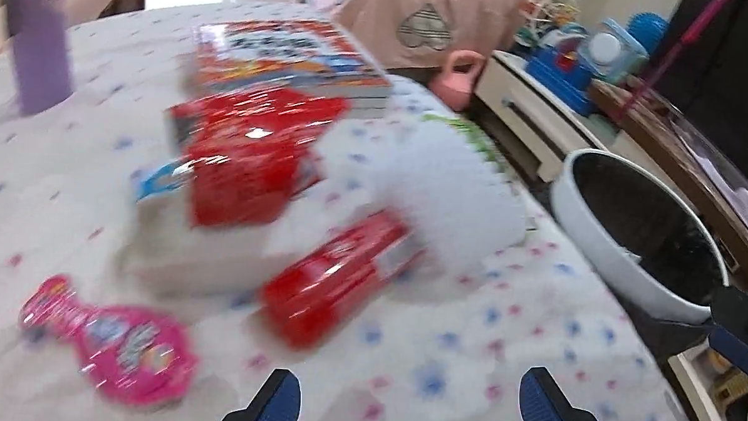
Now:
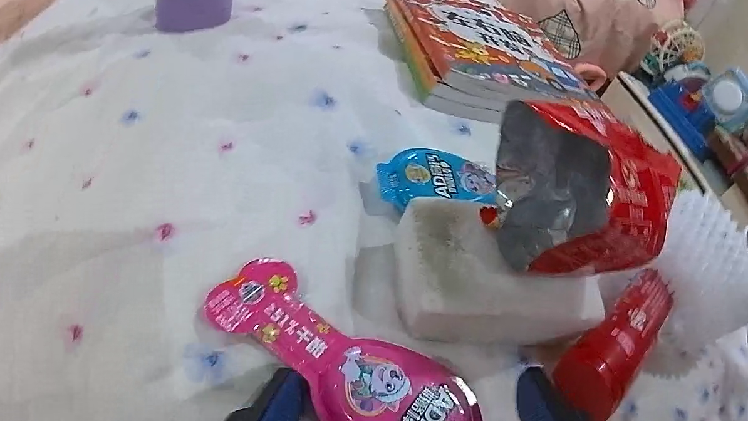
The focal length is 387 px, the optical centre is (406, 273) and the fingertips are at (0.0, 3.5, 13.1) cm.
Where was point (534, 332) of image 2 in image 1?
[239, 275]
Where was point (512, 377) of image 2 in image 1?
[232, 316]
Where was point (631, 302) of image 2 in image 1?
[342, 236]
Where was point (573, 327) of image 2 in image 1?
[273, 265]
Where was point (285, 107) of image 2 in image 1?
[94, 156]
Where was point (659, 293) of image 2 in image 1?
[380, 224]
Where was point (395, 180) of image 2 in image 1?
[149, 190]
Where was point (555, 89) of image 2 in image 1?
[322, 79]
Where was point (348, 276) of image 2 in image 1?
[113, 267]
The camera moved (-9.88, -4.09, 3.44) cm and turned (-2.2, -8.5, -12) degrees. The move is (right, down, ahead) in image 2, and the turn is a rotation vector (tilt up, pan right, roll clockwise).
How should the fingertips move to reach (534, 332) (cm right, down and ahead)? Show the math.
Match in image 1: (239, 275)
Lens distortion: too large to triangulate
Depth ≈ 13.8 cm
Right of the camera ≈ 4.8 cm
Down from the camera ≈ 2.2 cm
From the fingertips = (right, down, depth) - fingertips = (4.8, 2.2, 13.8) - (0.0, 3.5, 13.1) = (4.8, -1.3, 0.7) cm
Is that point where the fingertips would close? maybe
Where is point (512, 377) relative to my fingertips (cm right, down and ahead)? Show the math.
Match in image 1: (232, 316)
Lens distortion: too large to triangulate
Depth ≈ 14.0 cm
Right of the camera ≈ 4.0 cm
Down from the camera ≈ 4.0 cm
From the fingertips = (right, down, depth) - fingertips = (4.0, 4.0, 14.0) - (0.0, 3.5, 13.1) = (4.0, 0.5, 0.9) cm
Is that point where the fingertips would close? maybe
